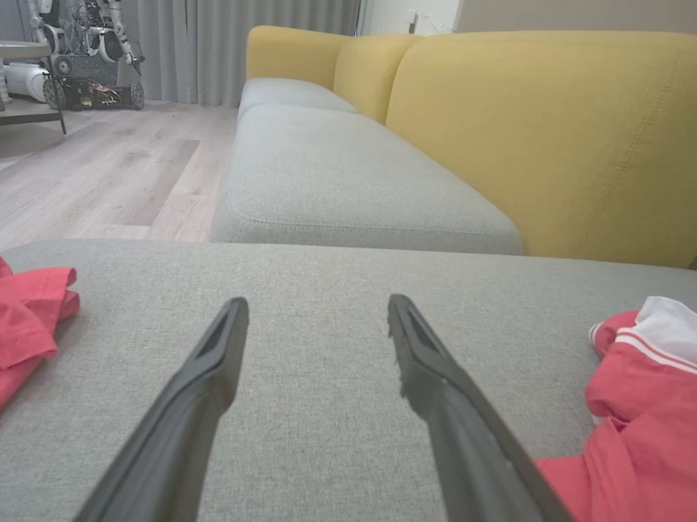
> Which of the spot at pixel <161, 195> and the spot at pixel <653, 50> is at the front, depth-wise? Answer in a sentence.
The spot at pixel <653, 50> is the nearer one.
> Is it more than 100 cm from the camera to the spot at pixel <361, 228>? (Y/N)
N
> Depth estimate for the spot at pixel <59, 383>, please. Answer in a sentence.
The depth is 19.9 cm.
> Depth of the spot at pixel <9, 454> from the viewer? Tell me briefly.
Looks like 15.9 cm.
> what's the real distance the spot at pixel <59, 383> to the spot at pixel <361, 228>
Tell me briefly.
Around 45.5 cm, point to point.
> What's the camera's distance to the spot at pixel <87, 290>? Tell me briefly.
Close to 27.9 cm.
> Straight-line distance, the spot at pixel <161, 195> to the spot at pixel <653, 50>? Tell me briefly.
About 146.5 cm apart.
> Between the spot at pixel <9, 454> and the spot at pixel <497, 290>, how far is it? Tell me briefly.
40.0 cm
